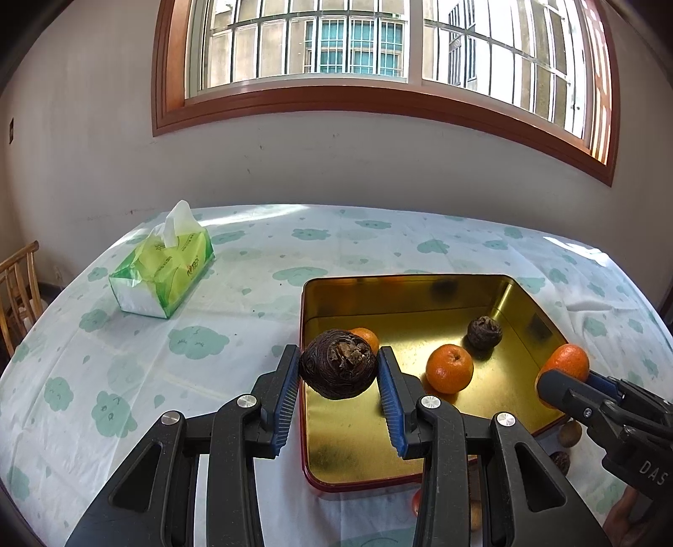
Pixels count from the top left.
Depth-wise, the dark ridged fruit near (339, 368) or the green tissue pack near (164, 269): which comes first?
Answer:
dark ridged fruit
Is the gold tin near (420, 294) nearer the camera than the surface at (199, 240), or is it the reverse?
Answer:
gold tin near (420, 294)
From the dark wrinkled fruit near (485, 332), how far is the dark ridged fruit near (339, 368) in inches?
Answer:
7.2
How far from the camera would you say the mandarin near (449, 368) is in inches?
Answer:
7.0
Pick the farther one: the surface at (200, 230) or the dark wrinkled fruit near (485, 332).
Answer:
surface at (200, 230)
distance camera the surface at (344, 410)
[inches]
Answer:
7.1
